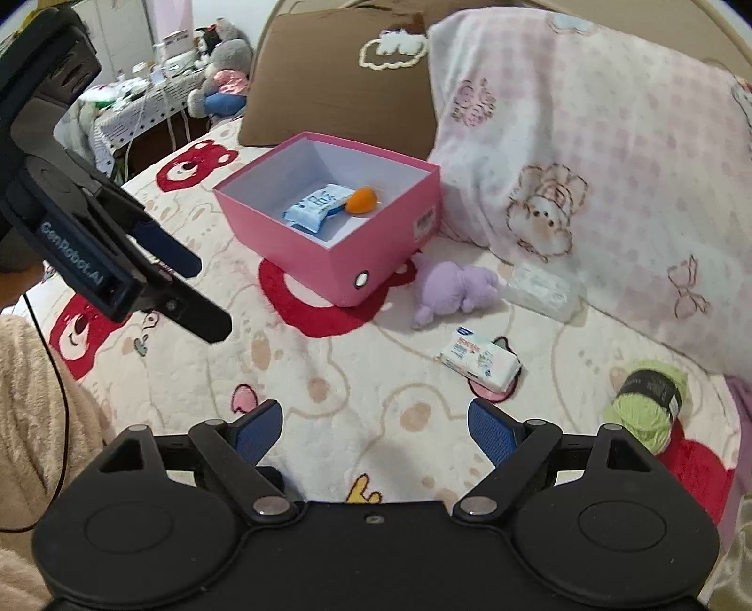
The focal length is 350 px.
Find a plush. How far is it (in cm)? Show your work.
Location: (447, 287)
Endpoints: (414, 290), (500, 290)
Span in pixels = 500 - 414 = 86 px
Physical span ≈ 10.2 cm
Distance from the camera = focal length × physical span / span in pixels = 350 × 10.2 / 86 = 41.5 cm
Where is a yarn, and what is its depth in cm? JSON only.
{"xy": [635, 410], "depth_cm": 24.5}
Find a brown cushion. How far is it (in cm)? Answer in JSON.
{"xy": [309, 83], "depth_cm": 58.8}
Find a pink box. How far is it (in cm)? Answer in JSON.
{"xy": [343, 263], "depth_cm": 37.0}
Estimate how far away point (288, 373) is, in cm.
38.5
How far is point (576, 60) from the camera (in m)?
0.279
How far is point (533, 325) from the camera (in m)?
0.386
